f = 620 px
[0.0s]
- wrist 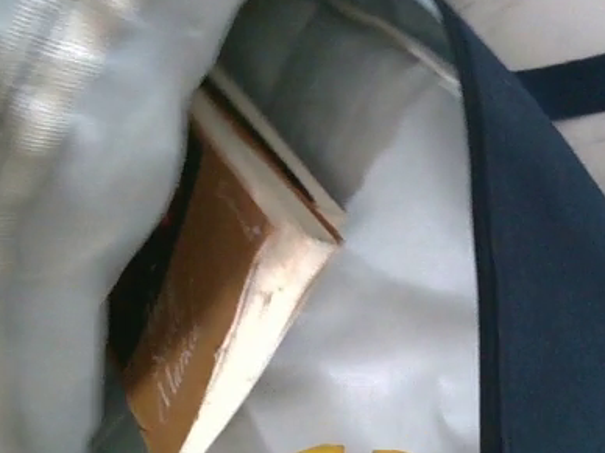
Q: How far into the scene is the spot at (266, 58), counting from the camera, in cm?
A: 29.8
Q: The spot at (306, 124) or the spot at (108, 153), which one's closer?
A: spot at (108, 153)
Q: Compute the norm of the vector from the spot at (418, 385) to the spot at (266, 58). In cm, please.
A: 16.9
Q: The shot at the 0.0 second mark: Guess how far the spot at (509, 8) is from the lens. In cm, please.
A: 28.2
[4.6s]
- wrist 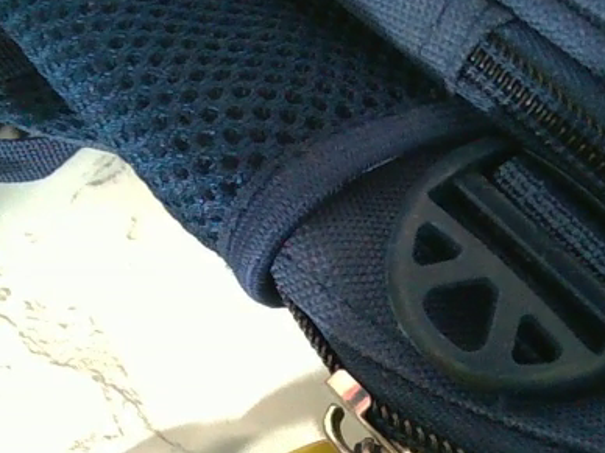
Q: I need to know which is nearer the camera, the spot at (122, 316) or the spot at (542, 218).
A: spot at (542, 218)
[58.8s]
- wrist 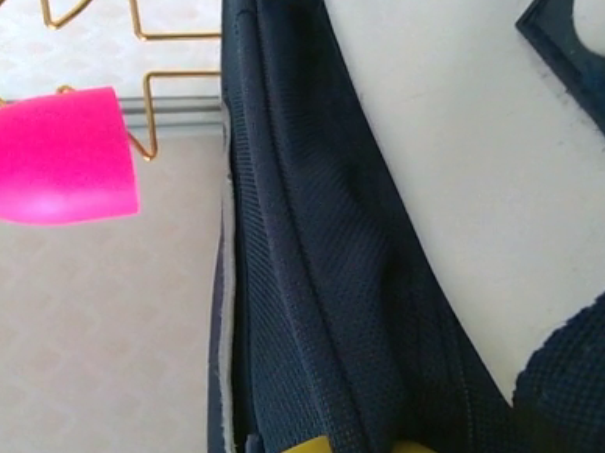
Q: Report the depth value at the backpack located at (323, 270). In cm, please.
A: 9.0
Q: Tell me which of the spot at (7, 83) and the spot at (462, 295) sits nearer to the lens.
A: spot at (462, 295)
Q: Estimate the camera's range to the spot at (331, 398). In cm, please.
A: 7.8
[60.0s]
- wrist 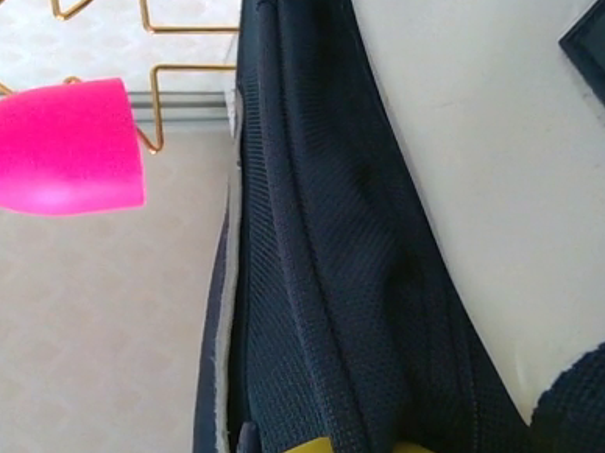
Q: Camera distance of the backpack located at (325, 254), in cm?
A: 9.2
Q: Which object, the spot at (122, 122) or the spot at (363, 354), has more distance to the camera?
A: spot at (122, 122)
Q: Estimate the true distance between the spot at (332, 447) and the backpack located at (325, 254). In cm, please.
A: 2.8
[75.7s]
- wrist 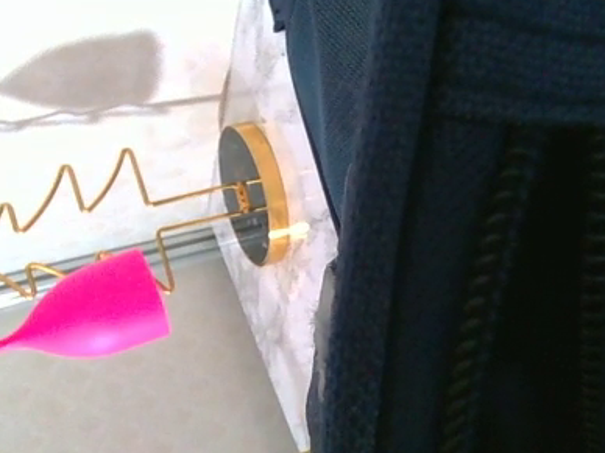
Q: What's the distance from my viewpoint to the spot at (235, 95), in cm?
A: 67.4
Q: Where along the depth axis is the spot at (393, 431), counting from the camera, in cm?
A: 6.0
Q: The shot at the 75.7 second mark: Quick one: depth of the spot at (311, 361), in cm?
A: 65.4
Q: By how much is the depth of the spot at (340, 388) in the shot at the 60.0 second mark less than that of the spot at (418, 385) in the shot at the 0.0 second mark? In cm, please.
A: 18.7
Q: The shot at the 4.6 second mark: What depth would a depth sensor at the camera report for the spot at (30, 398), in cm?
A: 16.0
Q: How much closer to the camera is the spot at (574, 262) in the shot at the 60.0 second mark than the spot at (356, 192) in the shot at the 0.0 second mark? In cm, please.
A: 21.4
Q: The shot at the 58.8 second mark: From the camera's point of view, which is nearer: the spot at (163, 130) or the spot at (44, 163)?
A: spot at (44, 163)
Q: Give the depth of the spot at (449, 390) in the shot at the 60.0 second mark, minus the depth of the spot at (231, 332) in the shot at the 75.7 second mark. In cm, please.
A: -83.5
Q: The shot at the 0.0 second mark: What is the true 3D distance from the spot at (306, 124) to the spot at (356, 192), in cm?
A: 4.1
